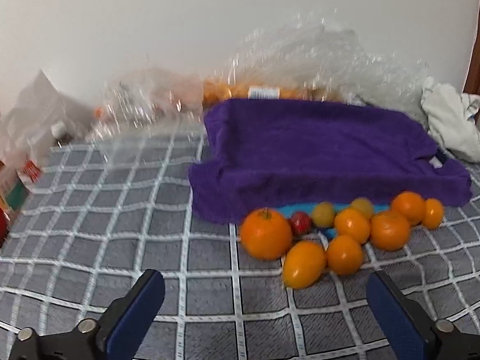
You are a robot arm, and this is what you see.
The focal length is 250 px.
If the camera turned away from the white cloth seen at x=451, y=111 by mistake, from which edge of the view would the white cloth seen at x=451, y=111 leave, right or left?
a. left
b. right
b
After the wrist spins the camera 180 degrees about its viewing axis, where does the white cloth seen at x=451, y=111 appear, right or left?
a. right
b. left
b
